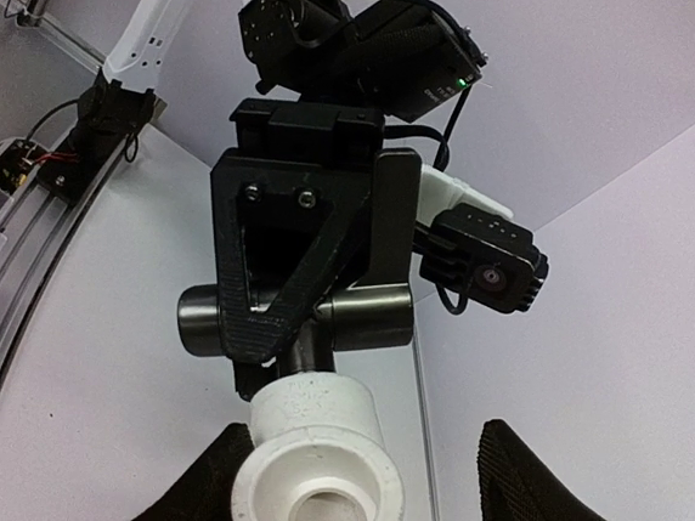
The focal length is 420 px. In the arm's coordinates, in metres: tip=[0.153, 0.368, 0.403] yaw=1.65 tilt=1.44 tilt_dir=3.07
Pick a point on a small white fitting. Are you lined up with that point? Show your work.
Small white fitting: at (318, 465)
Where the gripper would land if lowered vertically: (368, 442)
Error right in the picture ≈ -0.014 m
Error up in the picture ≈ -0.010 m
Picture right, in the arm's axes = (cos(yaw), sin(yaw)) = (cos(1.65), sin(1.65)) = (-0.079, 0.997)
Picture up, in the arm's axes = (-sin(yaw), cos(yaw)) = (-0.997, -0.079)
Move = error right × picture right + error up × picture up = -0.014 × (-0.079, 0.997) + (-0.010) × (-0.997, -0.079) = (0.011, -0.013) m
Target = tip + move = (0.153, 0.368) + (0.011, -0.013) = (0.164, 0.355) m
Distance to move = √(0.011² + (-0.013)²) = 0.017 m
Lined up (within 0.02 m)? 0.017 < 0.02, so yes
